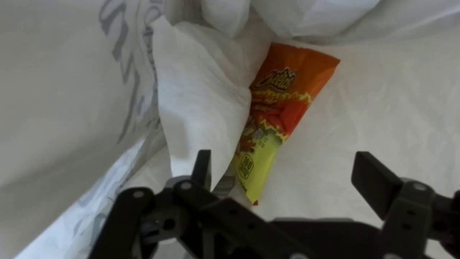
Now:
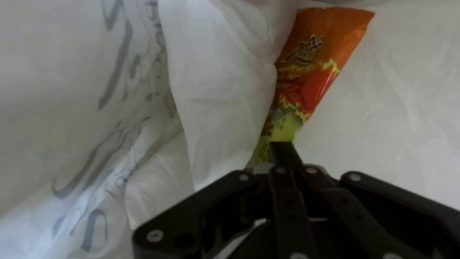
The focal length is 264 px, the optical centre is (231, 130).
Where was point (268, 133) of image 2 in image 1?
[251, 150]
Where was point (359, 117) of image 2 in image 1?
[323, 136]
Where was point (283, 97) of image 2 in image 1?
[263, 119]
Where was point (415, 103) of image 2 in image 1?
[364, 125]
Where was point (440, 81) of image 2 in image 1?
[381, 109]
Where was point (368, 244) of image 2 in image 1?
on the gripper
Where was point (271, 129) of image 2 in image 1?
[253, 146]
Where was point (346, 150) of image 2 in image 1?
[312, 163]
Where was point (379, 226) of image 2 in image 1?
on the gripper
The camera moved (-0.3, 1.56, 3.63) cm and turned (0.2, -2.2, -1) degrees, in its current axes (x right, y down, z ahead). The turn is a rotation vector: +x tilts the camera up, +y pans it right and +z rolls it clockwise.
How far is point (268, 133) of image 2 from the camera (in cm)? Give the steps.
Match in image 1: (251, 150)
Lens distortion: small
Corrected for the turn = (251, 150) rotated by (-0.2, 2.2, 1) degrees = (261, 151)
Shift in y = 151 − 133 = 18 px
Pixels from centre = 151 − 130 = 21 px
Depth = (focal length × move down − pixels from centre × move ahead) / shift = (264 × 1.56 − 21 × 3.63) / 18 = (411.84 − 76.23) / 18 = 335.61 / 18 = 18.6 cm
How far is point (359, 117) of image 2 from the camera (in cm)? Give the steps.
Match in image 1: (323, 136)
Lens distortion: small
Corrected for the turn = (323, 136) rotated by (-0.2, 2.2, 1) degrees = (334, 139)
Shift in x = 334 − 359 = -25 px
Pixels from centre = 334 − 231 = 103 px
Depth = (focal length × move right − pixels from centre × move ahead) / shift = (264 × (-0.3) − 103 × 3.63) / (-25) = (-79.2 − 373.89) / (-25) = -453.09 / (-25) = 18.1 cm
